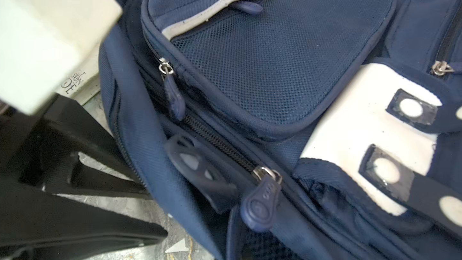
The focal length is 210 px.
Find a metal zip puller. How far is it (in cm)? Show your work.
Position in the image: (259, 204)
Opposite edges: (245, 196), (278, 202)
Size in pixels = √((278 − 245)² + (202 − 196)²) = 34 px
True size ≈ 1.4 cm
Distance = focal length × true size ÷ size in pixels = 210 × 1.4 ÷ 34 = 8.6 cm
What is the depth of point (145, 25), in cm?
13.4
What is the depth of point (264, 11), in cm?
17.4
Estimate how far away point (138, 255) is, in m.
0.184
